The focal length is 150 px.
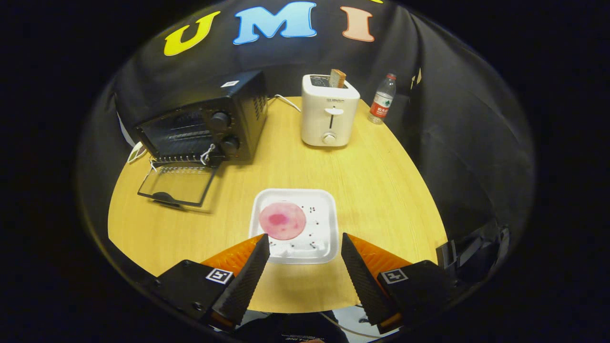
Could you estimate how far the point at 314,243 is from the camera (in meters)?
0.23

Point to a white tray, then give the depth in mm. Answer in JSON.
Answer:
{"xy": [323, 237], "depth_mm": 241}

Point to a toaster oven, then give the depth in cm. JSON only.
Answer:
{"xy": [205, 121], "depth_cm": 23.6}

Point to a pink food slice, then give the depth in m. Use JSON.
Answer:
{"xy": [282, 220], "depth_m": 0.262}

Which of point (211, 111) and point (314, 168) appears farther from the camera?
point (314, 168)

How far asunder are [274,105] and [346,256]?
67.0cm

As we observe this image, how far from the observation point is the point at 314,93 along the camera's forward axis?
277 millimetres

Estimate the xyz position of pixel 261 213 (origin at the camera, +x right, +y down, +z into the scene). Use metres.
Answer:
(-0.089, 0.085, 0.270)

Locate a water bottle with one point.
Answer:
[382,99]

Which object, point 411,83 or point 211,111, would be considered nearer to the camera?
point 211,111

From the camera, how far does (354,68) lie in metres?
0.54

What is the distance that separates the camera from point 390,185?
0.32 m

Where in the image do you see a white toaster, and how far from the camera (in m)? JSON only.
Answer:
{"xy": [330, 112], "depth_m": 0.297}

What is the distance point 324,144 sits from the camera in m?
0.39

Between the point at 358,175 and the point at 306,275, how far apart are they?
0.26 meters

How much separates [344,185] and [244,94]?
30.1 cm

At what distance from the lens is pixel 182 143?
0.34 meters

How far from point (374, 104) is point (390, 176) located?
0.31m

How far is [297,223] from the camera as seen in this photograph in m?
0.26

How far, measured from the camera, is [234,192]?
0.995 ft

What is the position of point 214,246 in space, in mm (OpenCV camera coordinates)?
(-176, 153, 213)

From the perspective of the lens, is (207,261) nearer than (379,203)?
Yes

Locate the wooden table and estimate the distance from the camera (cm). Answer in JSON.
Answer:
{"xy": [381, 190], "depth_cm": 31.3}
